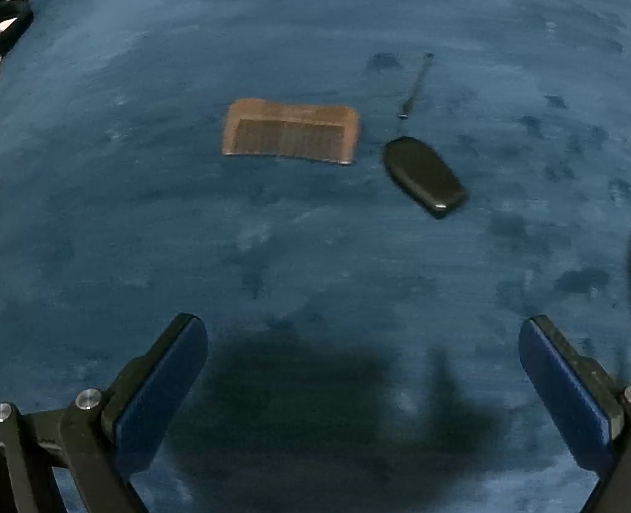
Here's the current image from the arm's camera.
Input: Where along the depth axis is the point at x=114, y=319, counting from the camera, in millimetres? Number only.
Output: 204
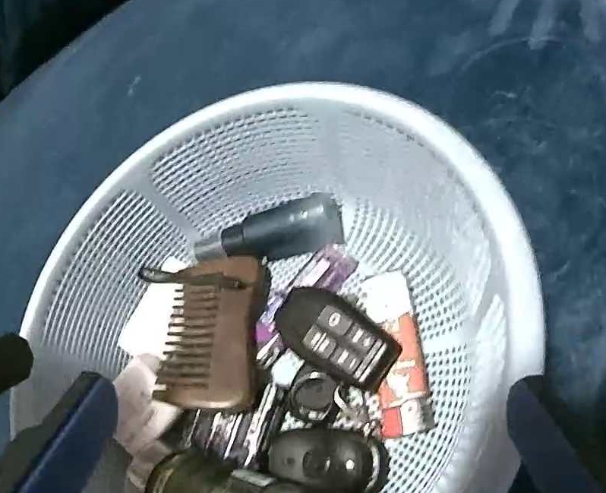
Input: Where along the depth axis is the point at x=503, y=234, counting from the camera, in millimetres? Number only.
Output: 148
